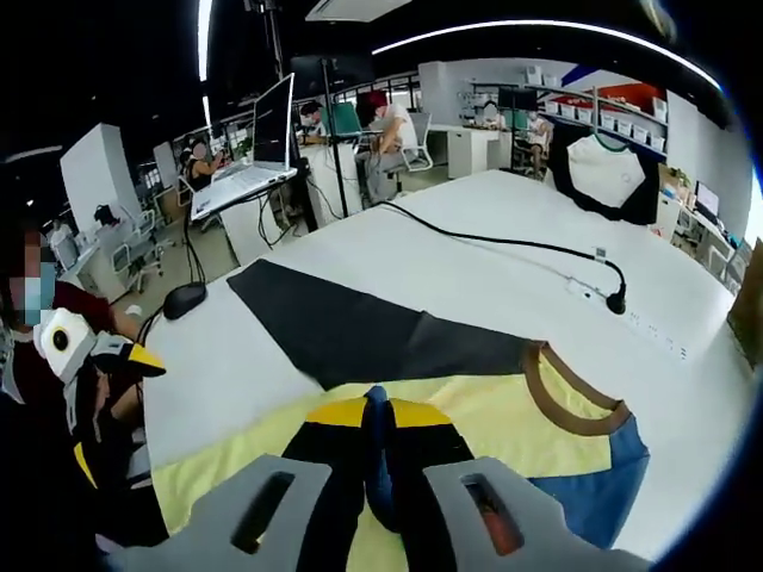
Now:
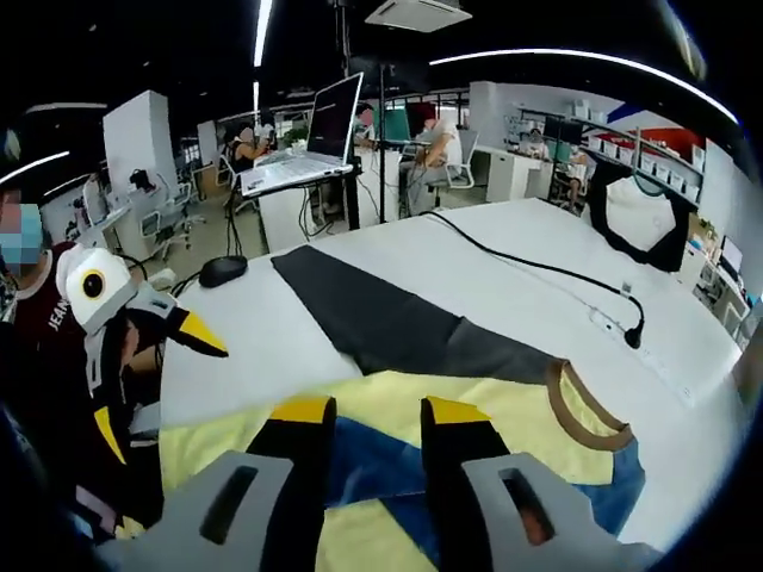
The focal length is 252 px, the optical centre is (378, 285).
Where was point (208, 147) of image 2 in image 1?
[166, 169]
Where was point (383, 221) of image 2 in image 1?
[346, 215]
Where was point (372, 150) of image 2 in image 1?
[325, 146]
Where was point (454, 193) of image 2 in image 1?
[416, 175]
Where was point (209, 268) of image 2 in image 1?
[171, 300]
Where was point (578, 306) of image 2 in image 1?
[552, 278]
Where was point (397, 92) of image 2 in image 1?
[344, 85]
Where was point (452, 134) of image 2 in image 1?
[403, 118]
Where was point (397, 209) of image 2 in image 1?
[359, 200]
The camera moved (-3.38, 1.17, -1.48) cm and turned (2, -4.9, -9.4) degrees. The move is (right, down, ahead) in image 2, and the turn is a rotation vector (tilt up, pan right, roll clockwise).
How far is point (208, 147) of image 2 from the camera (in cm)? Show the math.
Same point in image 1: (166, 169)
Lens distortion: too large to triangulate
Estimated depth ≈ 412.5 cm
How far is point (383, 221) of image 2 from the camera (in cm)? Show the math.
Same point in image 1: (346, 215)
Lens distortion: small
Without the rotation = (346, 215) rotated by (-2, 4.9, 9.4) degrees = (379, 222)
Disparity in x = 379 - 383 = -4 px, too small to triangulate
Estimated depth ≈ 198.2 cm
